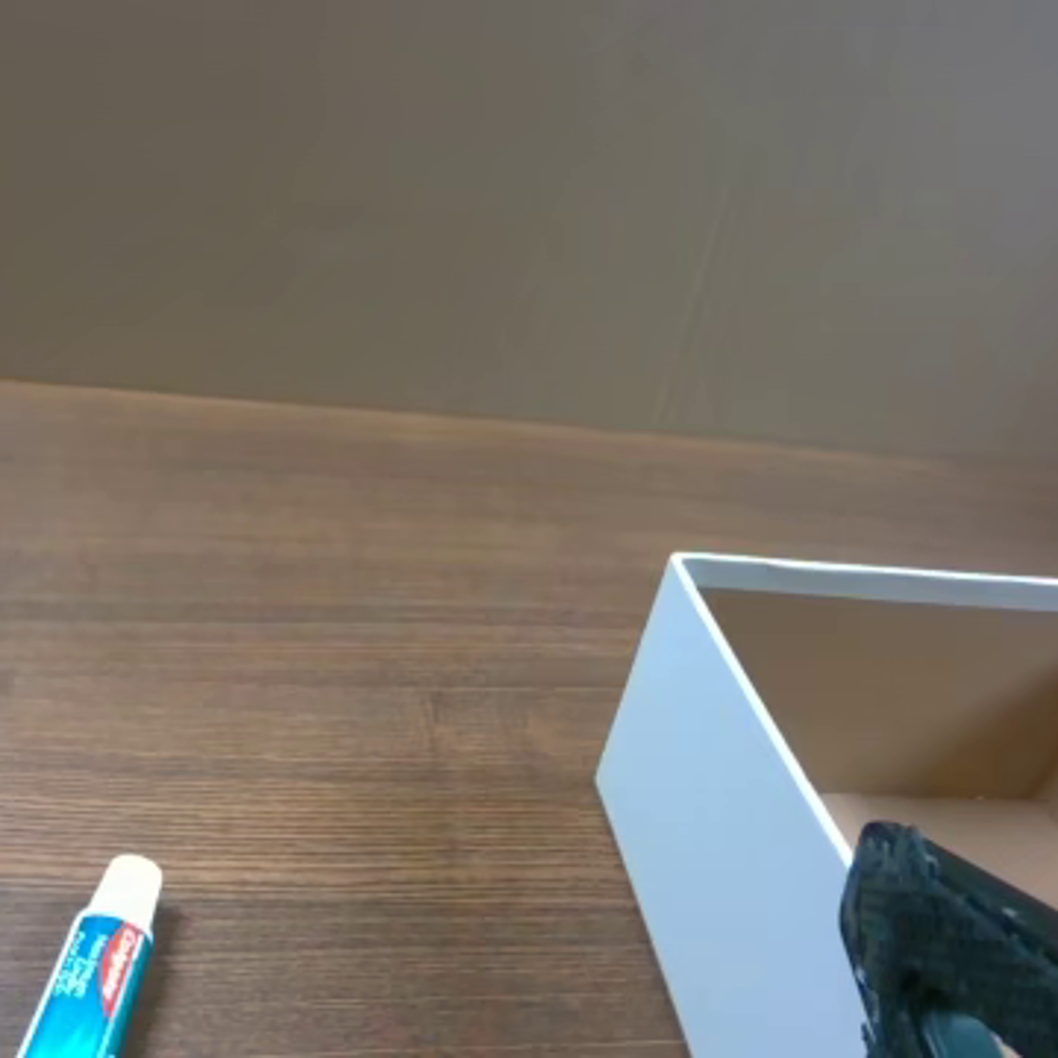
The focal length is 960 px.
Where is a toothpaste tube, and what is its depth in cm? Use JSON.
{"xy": [74, 1000], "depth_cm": 23.7}
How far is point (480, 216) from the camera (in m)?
0.568
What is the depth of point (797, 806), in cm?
21.7
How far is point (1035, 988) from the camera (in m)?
0.068
